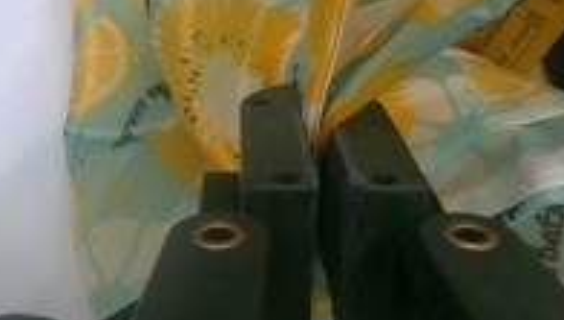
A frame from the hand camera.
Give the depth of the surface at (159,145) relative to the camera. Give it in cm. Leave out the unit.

13.5

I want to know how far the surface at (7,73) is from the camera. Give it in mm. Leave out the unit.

179

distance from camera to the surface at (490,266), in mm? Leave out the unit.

71

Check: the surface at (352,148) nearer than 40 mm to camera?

no

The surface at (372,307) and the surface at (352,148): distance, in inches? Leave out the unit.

0.9

